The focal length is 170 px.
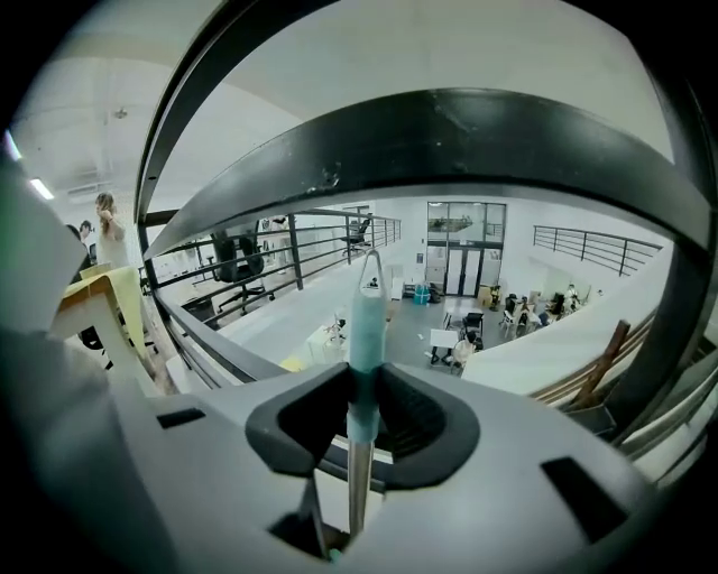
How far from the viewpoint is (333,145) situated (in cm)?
4.8

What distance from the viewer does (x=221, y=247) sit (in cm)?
127.4

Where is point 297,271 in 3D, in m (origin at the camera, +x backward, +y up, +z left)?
(-1.763, 0.098, 0.708)

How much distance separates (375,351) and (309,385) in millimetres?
41

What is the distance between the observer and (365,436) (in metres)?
0.101

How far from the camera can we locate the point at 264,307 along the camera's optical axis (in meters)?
1.475

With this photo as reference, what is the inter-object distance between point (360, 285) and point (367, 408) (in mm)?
84

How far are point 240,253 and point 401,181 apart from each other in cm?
186.8

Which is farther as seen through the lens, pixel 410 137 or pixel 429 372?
pixel 429 372

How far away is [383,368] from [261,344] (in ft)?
4.462

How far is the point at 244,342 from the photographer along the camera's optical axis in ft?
3.257

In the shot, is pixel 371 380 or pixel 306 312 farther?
pixel 306 312

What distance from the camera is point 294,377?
7.9 centimetres

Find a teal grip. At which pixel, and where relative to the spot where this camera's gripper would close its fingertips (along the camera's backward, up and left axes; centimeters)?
[368, 315], offset (1.4, 3.4, -1.0)

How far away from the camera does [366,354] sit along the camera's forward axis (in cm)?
9.3

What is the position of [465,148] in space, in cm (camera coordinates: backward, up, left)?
(-3.5, 3.7, -2.8)

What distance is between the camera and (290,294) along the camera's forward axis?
5.816 ft

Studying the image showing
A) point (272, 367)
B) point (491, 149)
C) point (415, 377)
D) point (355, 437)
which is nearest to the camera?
point (491, 149)
